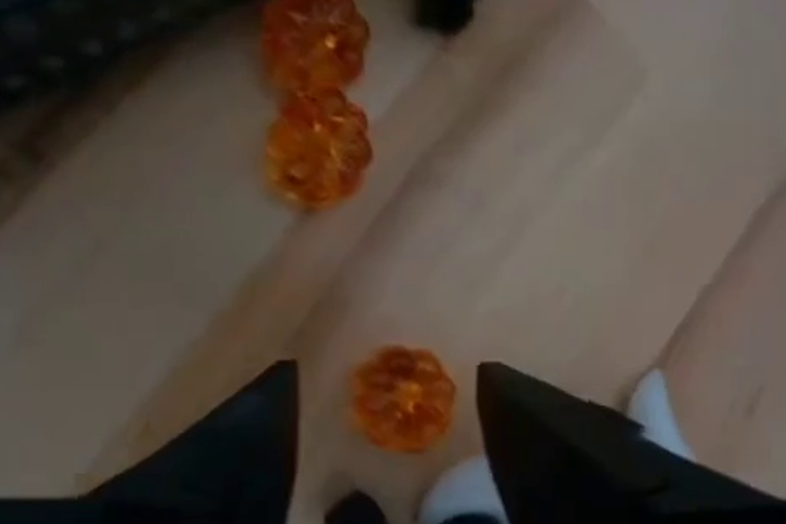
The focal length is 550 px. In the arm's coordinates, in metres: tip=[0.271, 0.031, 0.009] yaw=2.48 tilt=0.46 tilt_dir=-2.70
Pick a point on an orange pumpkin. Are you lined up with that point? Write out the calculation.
Orange pumpkin: pixel (403, 398)
Spot straight below the gripper: (388, 387)
Error right in the picture ≈ 0.003 m
Error up in the picture ≈ -0.003 m
Picture right, in the arm's axes = (cos(yaw), sin(yaw)) = (cos(2.48), sin(2.48)) = (-0.789, 0.614)
Picture up, in the arm's axes = (-sin(yaw), cos(yaw)) = (-0.614, -0.789)
Move = error right * picture right + error up * picture up = 0.003 * (-0.789, 0.614) + (-0.003) * (-0.614, -0.789) = (-0.001, 0.004) m
Goal = tip + move = (0.271, 0.031) + (-0.001, 0.004) = (0.270, 0.035) m
Length of the move = sqrt((-0.001)^2 + 0.004^2) = 0.004 m
Lined up (within 0.02 m)? 0.004 < 0.02, so yes
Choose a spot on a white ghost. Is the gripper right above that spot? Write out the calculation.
White ghost: pixel (469, 492)
Spot straight below the gripper: (388, 387)
Error right in the picture ≈ 0.020 m
Error up in the picture ≈ -0.025 m
Picture right, in the arm's axes = (cos(yaw), sin(yaw)) = (cos(2.48), sin(2.48)) = (-0.789, 0.614)
Picture up, in the arm's axes = (-sin(yaw), cos(yaw)) = (-0.614, -0.789)
Move = error right * picture right + error up * picture up = 0.020 * (-0.789, 0.614) + (-0.025) * (-0.614, -0.789) = (0.000, 0.032) m
Goal = tip + move = (0.271, 0.031) + (0.000, 0.032) = (0.271, 0.063) m
Length of the move = sqrt(0.000^2 + 0.032^2) = 0.032 m
Lined up (within 0.02 m)? 0.032 >= 0.02, so no
